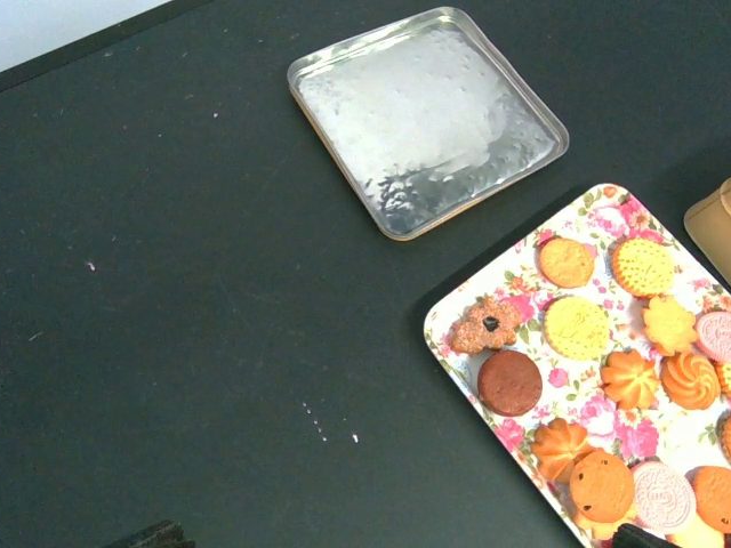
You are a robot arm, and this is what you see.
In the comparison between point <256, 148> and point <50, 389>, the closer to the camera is point <50, 389>.
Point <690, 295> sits 36.7 cm from the camera.
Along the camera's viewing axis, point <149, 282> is 36.8 cm out.
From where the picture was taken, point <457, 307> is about 35.9 cm away.
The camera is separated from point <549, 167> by 41.1 cm.
